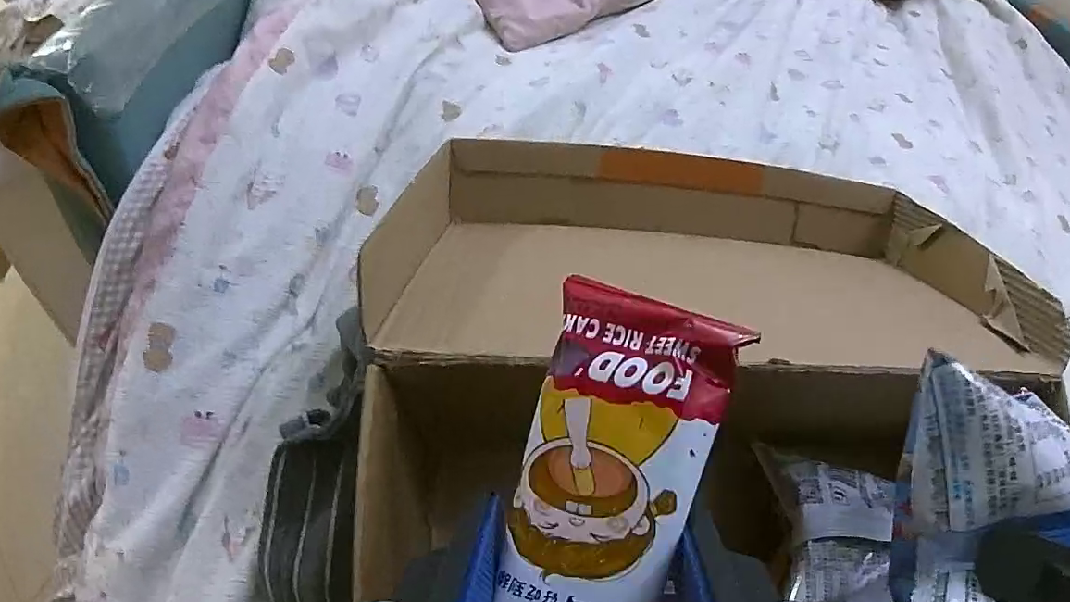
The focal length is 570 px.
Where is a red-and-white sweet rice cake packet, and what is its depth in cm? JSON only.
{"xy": [615, 501], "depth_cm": 10.4}
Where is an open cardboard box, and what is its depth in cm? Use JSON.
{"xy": [765, 288], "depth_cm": 24.3}
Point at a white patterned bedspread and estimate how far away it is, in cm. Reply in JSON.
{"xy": [673, 76], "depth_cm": 51.7}
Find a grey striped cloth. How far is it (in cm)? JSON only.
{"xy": [307, 511], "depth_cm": 22.2}
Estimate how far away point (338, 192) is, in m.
0.361
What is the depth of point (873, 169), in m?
0.462
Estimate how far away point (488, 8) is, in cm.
57.5
